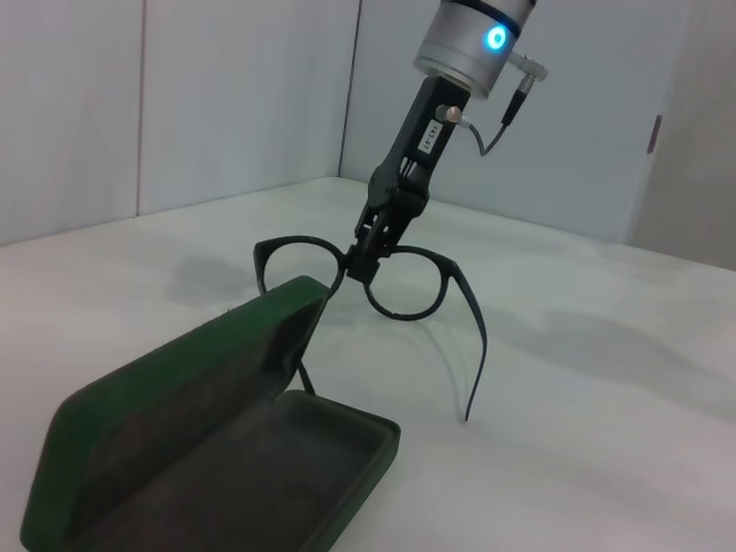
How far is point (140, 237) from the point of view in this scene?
60.5 cm

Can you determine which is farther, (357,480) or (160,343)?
(160,343)

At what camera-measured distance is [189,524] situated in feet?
0.866

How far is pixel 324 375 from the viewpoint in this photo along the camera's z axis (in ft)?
1.371

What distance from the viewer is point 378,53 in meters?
0.910

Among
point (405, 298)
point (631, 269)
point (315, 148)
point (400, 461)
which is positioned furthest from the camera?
point (315, 148)

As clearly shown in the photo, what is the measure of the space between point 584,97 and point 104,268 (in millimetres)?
569

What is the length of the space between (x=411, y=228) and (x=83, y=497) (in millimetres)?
577

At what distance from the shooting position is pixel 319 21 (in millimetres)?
826

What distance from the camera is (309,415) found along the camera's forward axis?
341 millimetres

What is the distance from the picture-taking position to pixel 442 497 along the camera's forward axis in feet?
1.054

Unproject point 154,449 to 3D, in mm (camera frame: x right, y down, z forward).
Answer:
(-75, 62, 256)

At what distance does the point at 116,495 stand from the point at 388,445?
0.418 feet

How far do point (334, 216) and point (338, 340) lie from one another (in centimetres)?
32.3

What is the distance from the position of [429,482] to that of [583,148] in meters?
0.599

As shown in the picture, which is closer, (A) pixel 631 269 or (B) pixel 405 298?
(B) pixel 405 298

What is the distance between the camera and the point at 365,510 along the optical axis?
1.002ft

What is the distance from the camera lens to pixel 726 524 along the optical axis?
333 millimetres

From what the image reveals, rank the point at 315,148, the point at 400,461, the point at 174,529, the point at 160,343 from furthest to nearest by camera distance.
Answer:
the point at 315,148 → the point at 160,343 → the point at 400,461 → the point at 174,529

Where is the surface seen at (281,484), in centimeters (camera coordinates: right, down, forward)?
(-3.3, 8.6, 29.4)

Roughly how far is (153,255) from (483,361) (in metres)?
0.280

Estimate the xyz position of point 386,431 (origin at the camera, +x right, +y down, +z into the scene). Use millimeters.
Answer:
(13, 73, 337)

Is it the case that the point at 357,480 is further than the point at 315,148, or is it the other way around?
the point at 315,148
